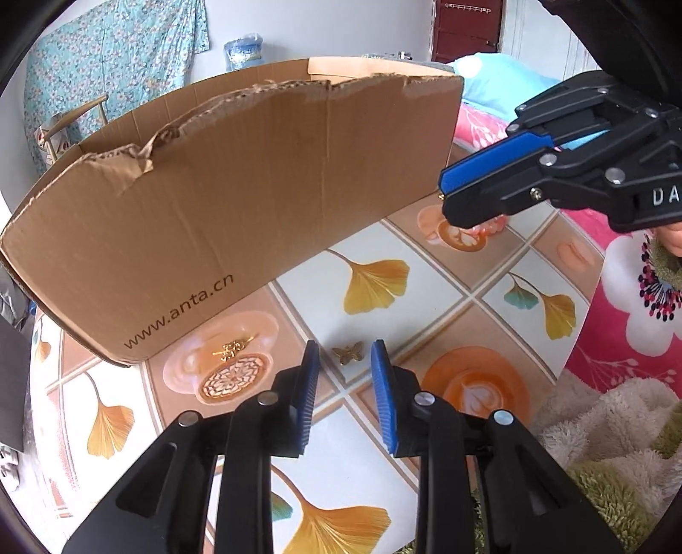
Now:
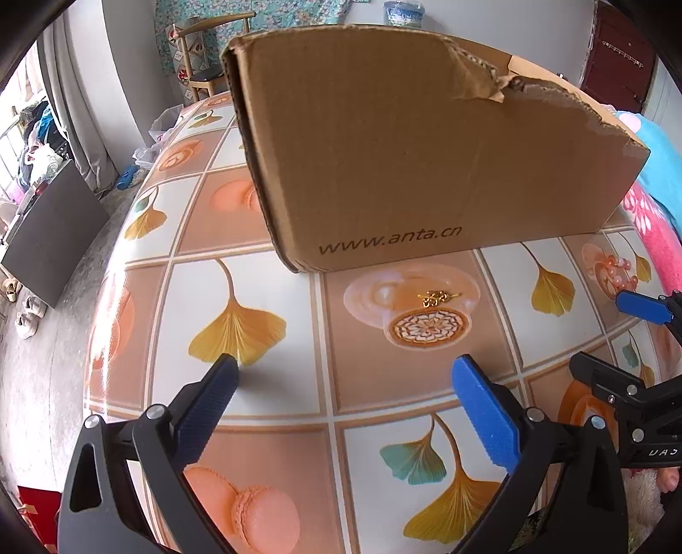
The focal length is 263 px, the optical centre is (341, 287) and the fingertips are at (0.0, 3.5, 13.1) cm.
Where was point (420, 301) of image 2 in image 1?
[218, 357]
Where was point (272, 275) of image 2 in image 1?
[117, 374]
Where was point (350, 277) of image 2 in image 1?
[165, 356]
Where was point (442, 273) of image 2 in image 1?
[238, 321]
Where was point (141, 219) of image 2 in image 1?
[37, 351]
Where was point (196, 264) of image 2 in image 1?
[74, 381]
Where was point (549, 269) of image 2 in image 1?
[366, 262]
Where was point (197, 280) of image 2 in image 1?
[78, 393]
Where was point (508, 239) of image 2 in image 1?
[308, 254]
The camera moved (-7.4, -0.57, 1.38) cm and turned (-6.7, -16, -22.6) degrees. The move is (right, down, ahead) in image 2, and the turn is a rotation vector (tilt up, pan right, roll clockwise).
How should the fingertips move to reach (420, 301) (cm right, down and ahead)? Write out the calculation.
Same point in image 1: (218, 357)
Lens distortion: too large to triangulate
Depth by eye ≈ 12.9 cm
Right of the camera = (x − centre x) × depth / focal length = (420 − 341) × 12.9 / 263 = 3.9 cm
Down from the camera = (y − centre y) × depth / focal length = (301 − 287) × 12.9 / 263 = 0.7 cm
From the fingertips = (right, down, depth) − fingertips = (3.9, 0.7, 12.9) − (0.0, 3.5, 13.1) = (3.9, -2.8, -0.2) cm
If I closed now, would that point be between the fingertips? no
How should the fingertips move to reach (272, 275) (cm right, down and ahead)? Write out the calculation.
Same point in image 1: (117, 374)
Lens distortion: too large to triangulate
Depth by eye ≈ 13.8 cm
Right of the camera = (x − centre x) × depth / focal length = (272 − 341) × 13.8 / 263 = -3.6 cm
Down from the camera = (y − centre y) × depth / focal length = (275 − 287) × 13.8 / 263 = -0.6 cm
From the fingertips = (right, down, depth) − fingertips = (-3.6, -0.6, 13.8) − (0.0, 3.5, 13.1) = (-3.6, -4.1, 0.7) cm
If I closed now, would that point be between the fingertips? no
